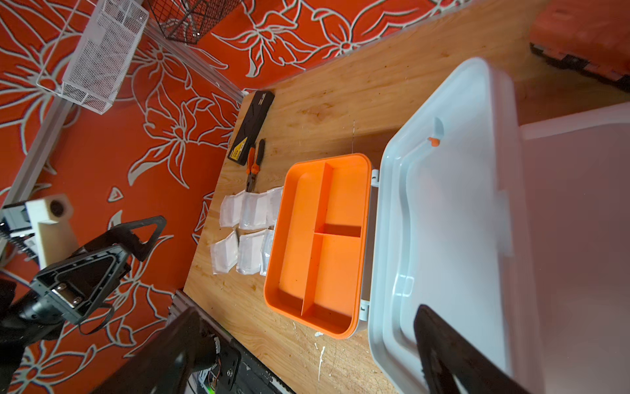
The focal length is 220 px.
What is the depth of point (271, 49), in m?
0.679
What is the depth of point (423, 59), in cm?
44.1
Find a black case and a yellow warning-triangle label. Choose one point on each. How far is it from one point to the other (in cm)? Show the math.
Black case: pixel (253, 120), depth: about 74.9 cm
Yellow warning-triangle label: pixel (240, 150), depth: about 74.1 cm
Gap in the image plane: about 10.4 cm
Depth gap = 74.9 - 74.1 = 0.8 cm
Distance = sqrt(gap in the image plane^2 + depth gap^2) = sqrt(10.4^2 + 0.8^2) = 10.4 cm
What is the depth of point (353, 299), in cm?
27.7
